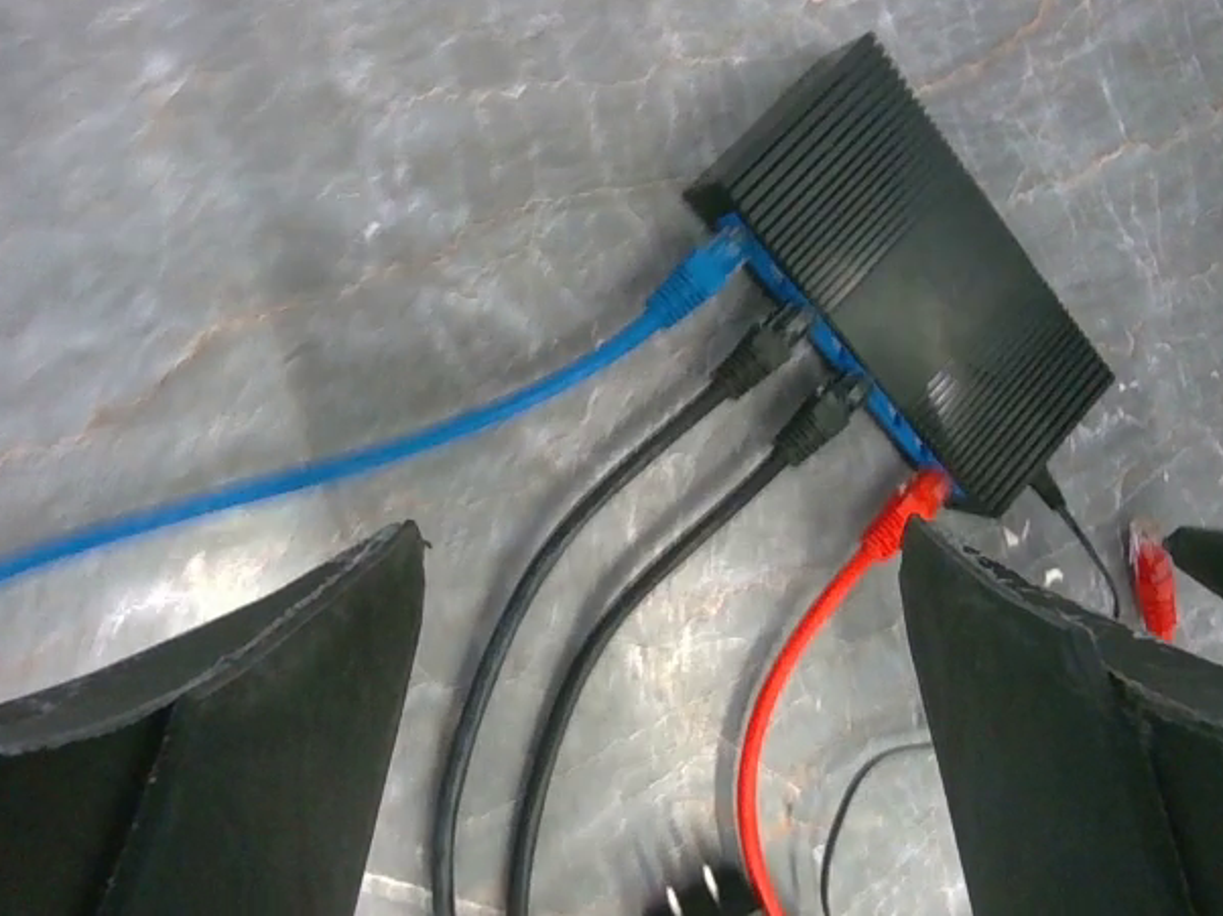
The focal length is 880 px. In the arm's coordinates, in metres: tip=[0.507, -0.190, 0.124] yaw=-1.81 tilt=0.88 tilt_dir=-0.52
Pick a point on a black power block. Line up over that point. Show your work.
Black power block: pixel (842, 183)
Going straight down, the gripper lands at: (541, 479)
Gap right in the image ≈ 0.081 m
Gap up in the image ≈ 0.085 m
Image right, in the arm's axes = (cos(yaw), sin(yaw)) = (cos(-1.81), sin(-1.81)) = (-0.237, -0.972)
Image up, in the arm's axes = (-sin(yaw), cos(yaw)) = (0.972, -0.237)
Move = gap right × image right + gap up × image up = 0.081 × (-0.237, -0.972) + 0.085 × (0.972, -0.237) = (0.063, -0.099) m
Target = tip + move = (0.507, -0.190) + (0.063, -0.099) = (0.570, -0.289) m
Length of the move = √(0.063² + (-0.099)²) = 0.117 m
Lined up before moving (within 0.02 m)? 0.117 ≥ 0.02, so no
